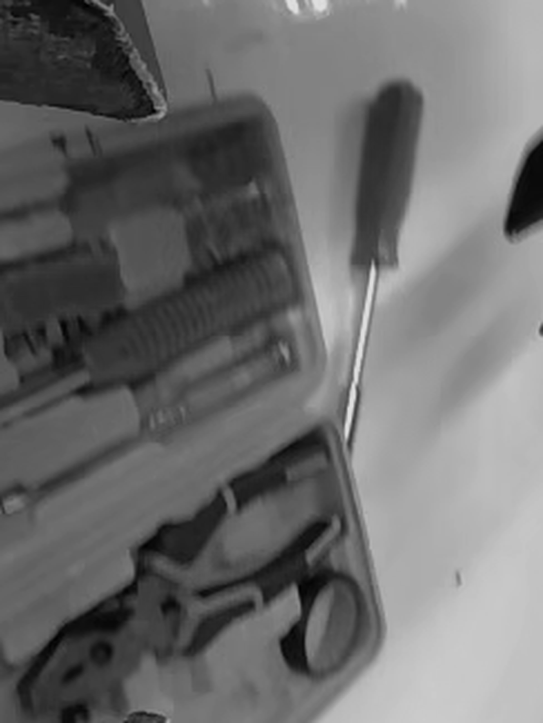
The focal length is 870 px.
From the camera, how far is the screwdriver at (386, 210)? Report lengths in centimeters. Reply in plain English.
From the lens, the screwdriver at (386, 210) is about 39.0 centimeters away.
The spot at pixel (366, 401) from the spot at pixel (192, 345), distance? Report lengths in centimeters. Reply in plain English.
The spot at pixel (192, 345) lies at a distance from the spot at pixel (366, 401) of about 12.5 centimeters.
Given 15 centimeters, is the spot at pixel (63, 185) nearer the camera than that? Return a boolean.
False
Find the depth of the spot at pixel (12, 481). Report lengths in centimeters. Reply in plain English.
The camera is separated from the spot at pixel (12, 481) by 25.3 centimeters.
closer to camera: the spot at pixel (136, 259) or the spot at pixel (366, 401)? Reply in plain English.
Between the spot at pixel (136, 259) and the spot at pixel (366, 401), the one closer to the camera is the spot at pixel (136, 259).
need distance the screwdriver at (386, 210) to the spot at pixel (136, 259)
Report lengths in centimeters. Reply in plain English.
Straight-line distance, the screwdriver at (386, 210) to the spot at pixel (136, 259): 14.7 centimeters.
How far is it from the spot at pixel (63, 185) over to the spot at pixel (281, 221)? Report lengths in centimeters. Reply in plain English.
The straight-line distance between the spot at pixel (63, 185) and the spot at pixel (281, 221) is 9.9 centimeters.
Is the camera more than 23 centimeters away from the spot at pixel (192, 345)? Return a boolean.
True
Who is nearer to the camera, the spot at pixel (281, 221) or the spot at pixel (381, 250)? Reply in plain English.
Between the spot at pixel (381, 250) and the spot at pixel (281, 221), the nearer to the camera turns out to be the spot at pixel (281, 221).
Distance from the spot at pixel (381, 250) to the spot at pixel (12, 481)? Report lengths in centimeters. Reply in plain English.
The direct distance between the spot at pixel (12, 481) and the spot at pixel (381, 250) works out to 20.4 centimeters.
